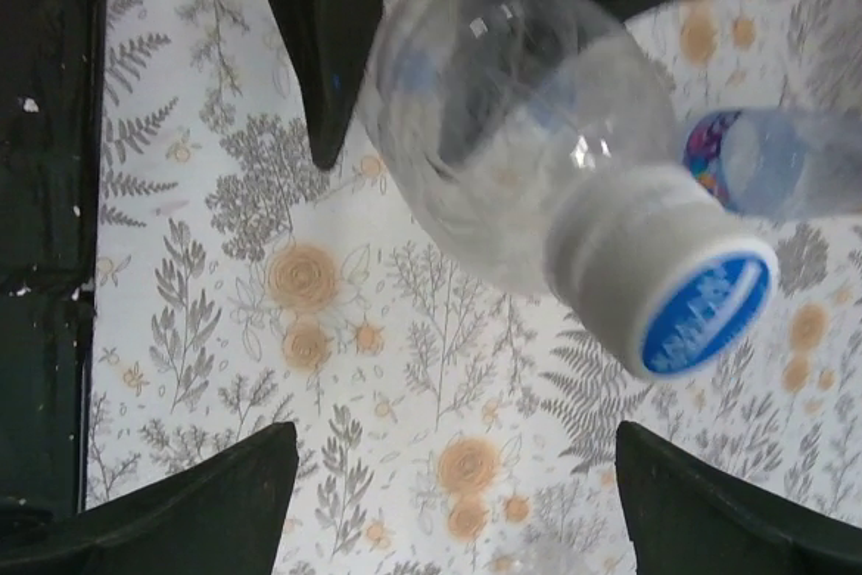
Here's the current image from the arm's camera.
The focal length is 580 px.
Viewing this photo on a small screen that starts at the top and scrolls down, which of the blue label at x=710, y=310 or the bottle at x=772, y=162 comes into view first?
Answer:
the bottle
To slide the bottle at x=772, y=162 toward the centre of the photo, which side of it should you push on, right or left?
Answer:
right
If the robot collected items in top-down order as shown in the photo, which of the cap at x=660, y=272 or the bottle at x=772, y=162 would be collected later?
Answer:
the cap
